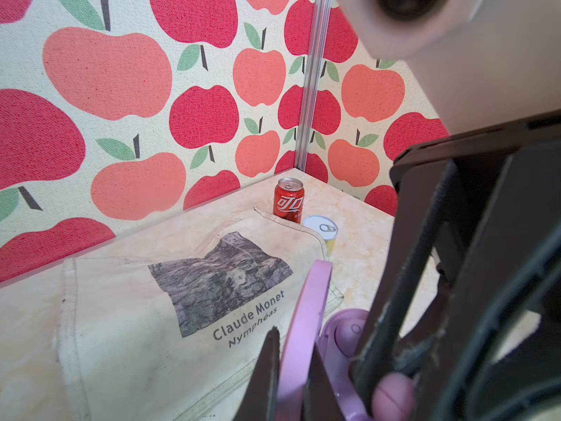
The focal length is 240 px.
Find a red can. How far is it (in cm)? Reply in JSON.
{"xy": [290, 193], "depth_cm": 47.9}
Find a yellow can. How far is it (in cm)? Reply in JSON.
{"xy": [327, 225], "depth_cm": 49.0}
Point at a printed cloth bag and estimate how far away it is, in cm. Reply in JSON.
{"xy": [166, 322], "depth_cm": 25.9}
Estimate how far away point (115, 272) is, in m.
0.337
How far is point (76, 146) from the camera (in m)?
0.406
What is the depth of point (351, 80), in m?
0.704
